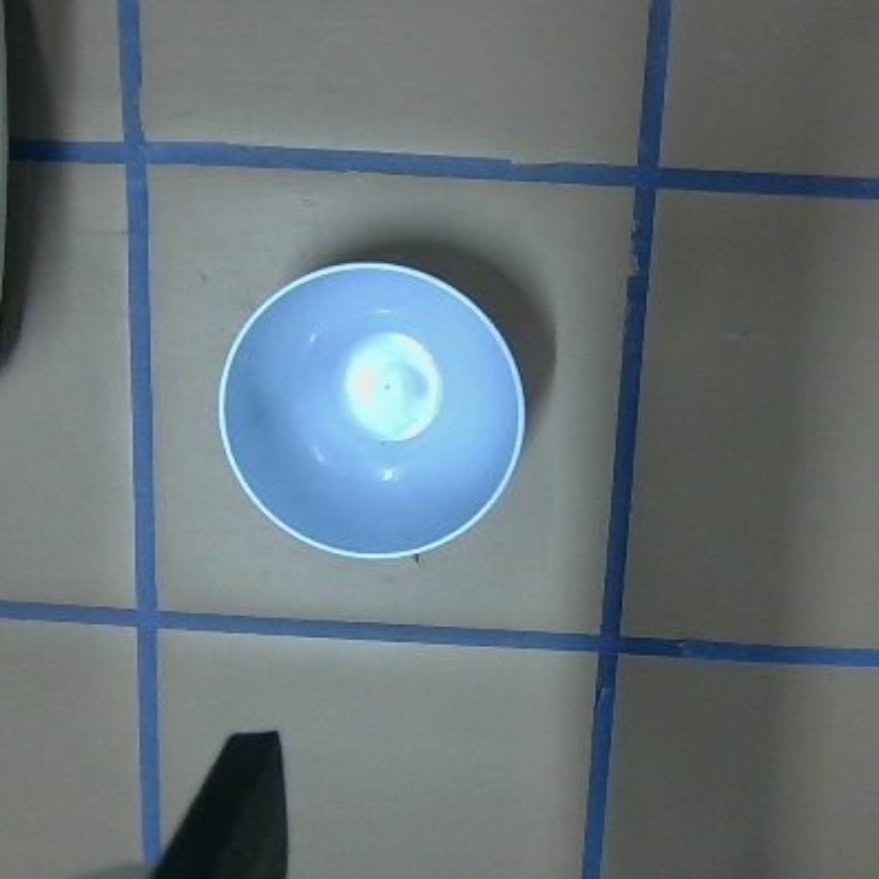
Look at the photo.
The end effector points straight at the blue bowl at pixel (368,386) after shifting 8.3 cm left and 1.7 cm up.
